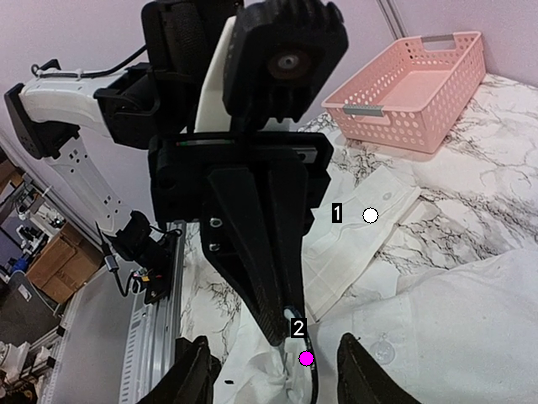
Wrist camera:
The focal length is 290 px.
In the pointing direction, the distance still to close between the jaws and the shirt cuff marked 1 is 9.6 inches.
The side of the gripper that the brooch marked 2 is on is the right.
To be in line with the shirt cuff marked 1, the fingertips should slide 4.9 inches to the right.
